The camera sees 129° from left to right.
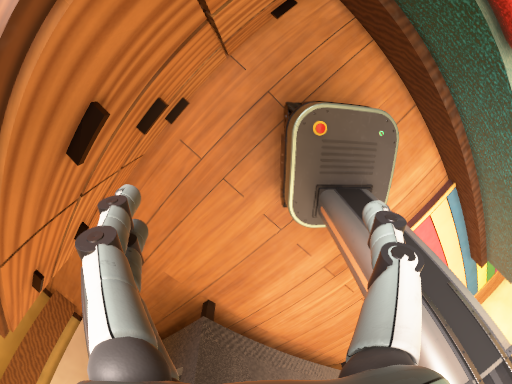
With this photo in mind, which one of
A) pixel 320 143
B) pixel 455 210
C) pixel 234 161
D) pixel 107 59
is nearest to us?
pixel 107 59

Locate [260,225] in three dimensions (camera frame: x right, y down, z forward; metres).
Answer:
(0.022, 0.166, 1.116)

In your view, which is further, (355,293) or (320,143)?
(355,293)

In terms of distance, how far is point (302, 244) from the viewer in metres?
1.174

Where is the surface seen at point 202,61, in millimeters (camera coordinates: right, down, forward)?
(-150, -367, 555)

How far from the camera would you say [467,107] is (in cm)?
60.9

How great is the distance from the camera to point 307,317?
1450 mm

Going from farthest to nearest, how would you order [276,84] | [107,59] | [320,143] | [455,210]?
[455,210], [276,84], [320,143], [107,59]

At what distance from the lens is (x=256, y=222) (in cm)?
110.8

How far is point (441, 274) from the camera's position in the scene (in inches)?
13.28

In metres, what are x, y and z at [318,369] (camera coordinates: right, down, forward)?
(0.519, 1.473, 1.435)

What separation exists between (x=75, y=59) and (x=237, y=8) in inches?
15.27

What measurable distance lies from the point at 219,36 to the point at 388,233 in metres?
0.617

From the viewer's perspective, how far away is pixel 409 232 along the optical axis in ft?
1.611

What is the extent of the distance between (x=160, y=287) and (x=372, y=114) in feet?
4.814

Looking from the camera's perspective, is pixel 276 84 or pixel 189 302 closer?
pixel 276 84

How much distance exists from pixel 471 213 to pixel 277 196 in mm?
1281

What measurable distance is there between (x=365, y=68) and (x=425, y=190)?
0.786 m

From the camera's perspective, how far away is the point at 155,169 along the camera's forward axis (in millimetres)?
980

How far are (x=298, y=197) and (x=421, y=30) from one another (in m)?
0.825

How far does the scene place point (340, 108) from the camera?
66.8cm

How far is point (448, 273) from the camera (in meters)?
0.335
